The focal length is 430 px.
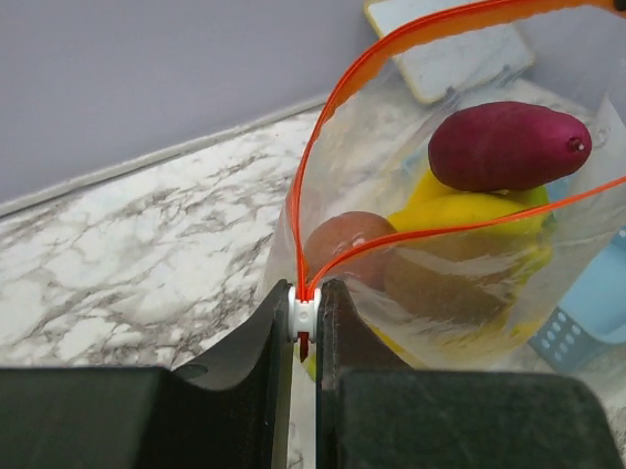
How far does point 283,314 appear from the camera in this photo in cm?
11.1

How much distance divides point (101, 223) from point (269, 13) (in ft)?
1.30

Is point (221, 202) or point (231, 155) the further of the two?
point (231, 155)

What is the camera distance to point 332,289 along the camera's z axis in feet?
0.43

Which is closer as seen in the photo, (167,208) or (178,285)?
(178,285)

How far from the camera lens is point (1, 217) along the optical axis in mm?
622

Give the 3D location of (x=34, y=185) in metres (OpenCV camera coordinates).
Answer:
(-0.400, -0.071, 0.635)

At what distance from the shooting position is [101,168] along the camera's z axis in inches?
26.34

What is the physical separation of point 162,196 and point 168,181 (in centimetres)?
3.2

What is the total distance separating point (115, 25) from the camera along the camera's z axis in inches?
22.30

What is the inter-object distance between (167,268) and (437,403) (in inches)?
20.61

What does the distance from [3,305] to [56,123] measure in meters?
0.26

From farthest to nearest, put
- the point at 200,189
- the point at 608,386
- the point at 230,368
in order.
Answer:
the point at 200,189
the point at 608,386
the point at 230,368

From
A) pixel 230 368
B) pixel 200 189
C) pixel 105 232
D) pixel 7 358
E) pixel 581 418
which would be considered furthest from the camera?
pixel 200 189

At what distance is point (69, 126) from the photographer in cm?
61.2

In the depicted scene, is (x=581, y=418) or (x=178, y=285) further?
(x=178, y=285)

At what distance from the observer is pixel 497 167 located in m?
0.19

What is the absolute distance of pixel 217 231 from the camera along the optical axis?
0.56 m

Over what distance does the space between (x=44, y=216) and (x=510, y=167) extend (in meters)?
0.61

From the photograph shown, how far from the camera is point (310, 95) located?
79.2 centimetres

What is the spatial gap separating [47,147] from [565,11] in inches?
25.30

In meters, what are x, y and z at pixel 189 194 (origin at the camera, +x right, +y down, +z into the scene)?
(-0.173, -0.057, 0.616)

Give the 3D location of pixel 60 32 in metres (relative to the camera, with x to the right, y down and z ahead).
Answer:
(-0.310, -0.248, 0.541)
